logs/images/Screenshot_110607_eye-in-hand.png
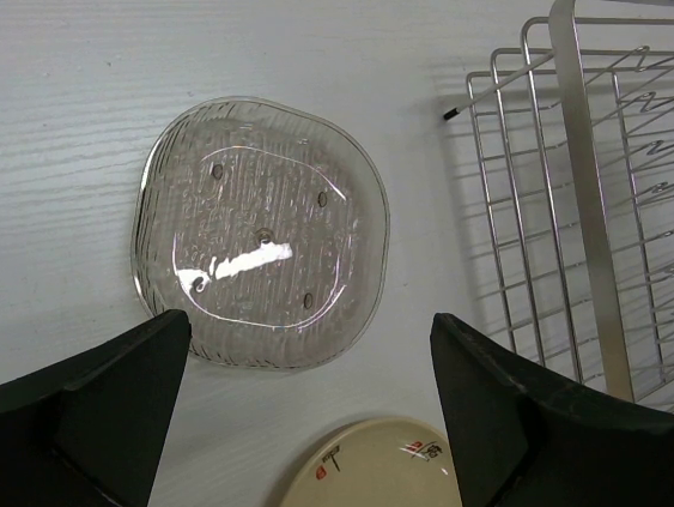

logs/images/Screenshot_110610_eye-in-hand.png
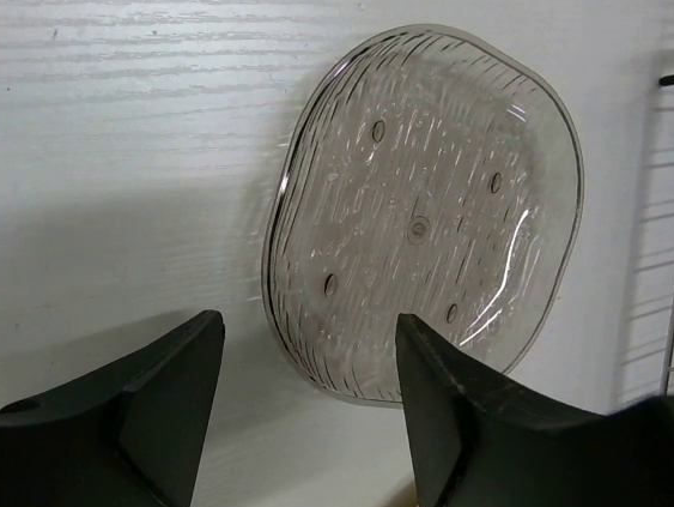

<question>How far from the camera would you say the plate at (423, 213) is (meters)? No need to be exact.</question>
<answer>0.20</answer>
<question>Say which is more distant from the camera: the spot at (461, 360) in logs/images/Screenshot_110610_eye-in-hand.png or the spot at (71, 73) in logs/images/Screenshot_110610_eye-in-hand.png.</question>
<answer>spot at (71, 73) in logs/images/Screenshot_110610_eye-in-hand.png</answer>
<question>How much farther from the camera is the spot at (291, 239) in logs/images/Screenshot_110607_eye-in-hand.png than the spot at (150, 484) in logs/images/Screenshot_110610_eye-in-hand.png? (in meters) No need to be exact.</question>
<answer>0.19</answer>
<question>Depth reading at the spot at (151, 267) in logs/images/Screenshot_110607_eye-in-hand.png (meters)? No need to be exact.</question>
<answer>0.24</answer>
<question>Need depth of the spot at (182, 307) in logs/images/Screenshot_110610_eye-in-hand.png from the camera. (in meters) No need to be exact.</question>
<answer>0.17</answer>
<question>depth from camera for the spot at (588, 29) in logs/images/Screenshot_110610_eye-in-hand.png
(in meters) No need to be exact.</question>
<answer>0.23</answer>
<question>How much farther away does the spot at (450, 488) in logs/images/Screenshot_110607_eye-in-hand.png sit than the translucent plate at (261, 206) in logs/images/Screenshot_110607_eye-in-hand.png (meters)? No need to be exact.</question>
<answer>0.04</answer>
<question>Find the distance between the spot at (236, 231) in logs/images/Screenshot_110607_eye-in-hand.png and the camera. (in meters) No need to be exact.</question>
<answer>0.26</answer>
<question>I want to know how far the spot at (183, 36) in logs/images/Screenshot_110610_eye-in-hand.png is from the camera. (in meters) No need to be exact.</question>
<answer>0.15</answer>
